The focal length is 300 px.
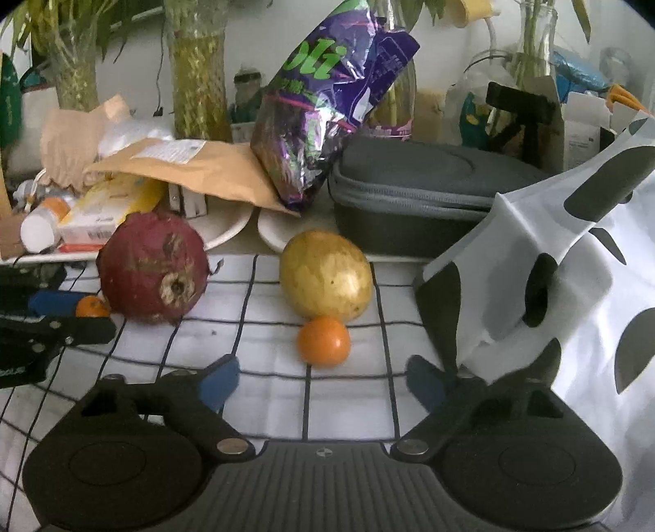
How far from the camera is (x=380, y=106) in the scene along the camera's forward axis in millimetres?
307

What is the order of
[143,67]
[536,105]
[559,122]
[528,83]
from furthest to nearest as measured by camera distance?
1. [143,67]
2. [528,83]
3. [536,105]
4. [559,122]

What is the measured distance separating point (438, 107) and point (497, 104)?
208mm

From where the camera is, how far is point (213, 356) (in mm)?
177

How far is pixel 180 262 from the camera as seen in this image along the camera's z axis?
0.167 meters

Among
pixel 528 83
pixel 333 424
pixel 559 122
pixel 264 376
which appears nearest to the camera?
pixel 333 424

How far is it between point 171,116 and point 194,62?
125 millimetres

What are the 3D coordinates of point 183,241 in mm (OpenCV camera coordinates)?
(-85, -26, 171)

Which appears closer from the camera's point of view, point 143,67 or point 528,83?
point 528,83

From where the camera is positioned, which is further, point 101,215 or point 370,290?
point 101,215

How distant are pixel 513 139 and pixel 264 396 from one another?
0.377 m

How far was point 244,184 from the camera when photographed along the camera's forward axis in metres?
0.247

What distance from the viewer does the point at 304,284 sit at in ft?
0.576

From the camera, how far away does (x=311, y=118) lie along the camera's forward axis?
0.779ft

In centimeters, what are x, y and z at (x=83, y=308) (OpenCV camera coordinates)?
(-15.7, 1.5, 15.5)

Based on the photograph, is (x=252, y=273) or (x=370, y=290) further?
(x=252, y=273)

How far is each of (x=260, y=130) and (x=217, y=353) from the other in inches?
8.86

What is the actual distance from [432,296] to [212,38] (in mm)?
356

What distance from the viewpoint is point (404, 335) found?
19.0 centimetres

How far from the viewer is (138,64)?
62.9 centimetres

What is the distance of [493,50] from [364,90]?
72.6 cm

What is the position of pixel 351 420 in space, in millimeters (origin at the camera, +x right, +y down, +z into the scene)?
(14, 70, 148)

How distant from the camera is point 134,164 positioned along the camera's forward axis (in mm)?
205
